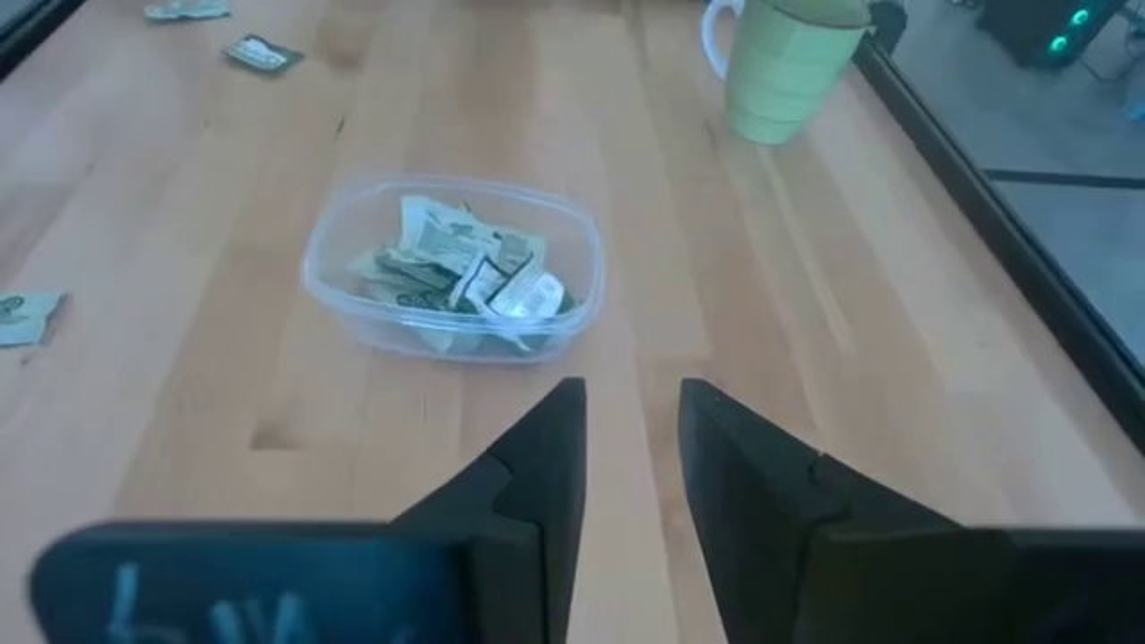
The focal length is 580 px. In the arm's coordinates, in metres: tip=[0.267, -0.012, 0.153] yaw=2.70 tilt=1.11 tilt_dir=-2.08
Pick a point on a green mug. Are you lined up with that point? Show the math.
Green mug: at (797, 34)
Going straight down, the gripper lands at: (541, 643)
Gap right in the image ≈ 0.153 m
Gap up in the image ≈ 0.355 m
Image right, in the arm's axes = (cos(yaw), sin(yaw)) = (cos(2.70), sin(2.70)) = (-0.904, 0.427)
Image up, in the arm's axes = (-sin(yaw), cos(yaw)) = (-0.427, -0.904)
Move = gap right × image right + gap up × image up = 0.153 × (-0.904, 0.427) + 0.355 × (-0.427, -0.904) = (-0.290, -0.256) m
Target = tip + move = (0.267, -0.012) + (-0.290, -0.256) = (-0.023, -0.268) m
Length of the move = √((-0.290)² + (-0.256)²) = 0.387 m
Lined up (within 0.02 m)? 0.387 ≥ 0.02, so no
